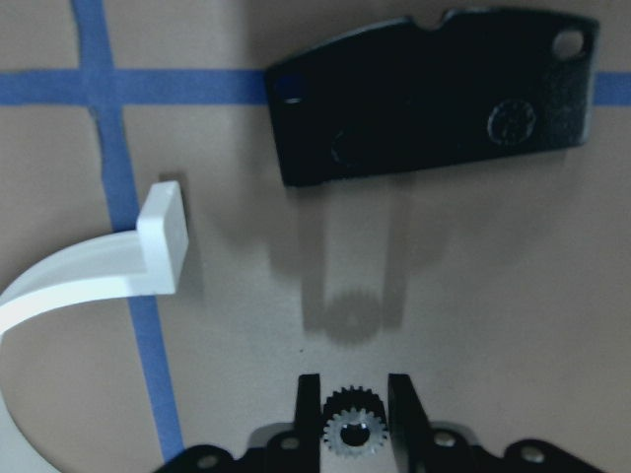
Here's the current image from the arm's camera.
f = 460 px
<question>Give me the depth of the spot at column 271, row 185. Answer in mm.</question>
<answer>145 millimeters</answer>
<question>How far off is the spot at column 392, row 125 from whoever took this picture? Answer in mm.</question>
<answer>127 millimeters</answer>
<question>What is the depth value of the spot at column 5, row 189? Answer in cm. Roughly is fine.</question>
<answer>14 centimeters</answer>
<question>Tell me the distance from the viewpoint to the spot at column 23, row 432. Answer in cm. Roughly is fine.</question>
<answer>19 centimeters</answer>
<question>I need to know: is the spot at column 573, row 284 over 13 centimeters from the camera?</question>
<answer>yep</answer>
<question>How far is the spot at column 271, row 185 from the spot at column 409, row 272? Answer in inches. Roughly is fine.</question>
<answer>2 inches</answer>
